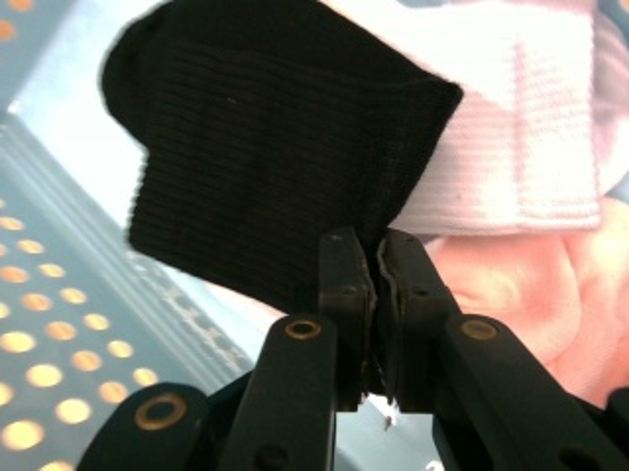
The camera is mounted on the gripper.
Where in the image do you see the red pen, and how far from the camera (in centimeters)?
I'd need a view that shows the red pen, and this one doesn't.
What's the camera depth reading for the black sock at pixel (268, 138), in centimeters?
That's 13.8 cm.
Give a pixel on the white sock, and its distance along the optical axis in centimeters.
(514, 126), 12.6 cm
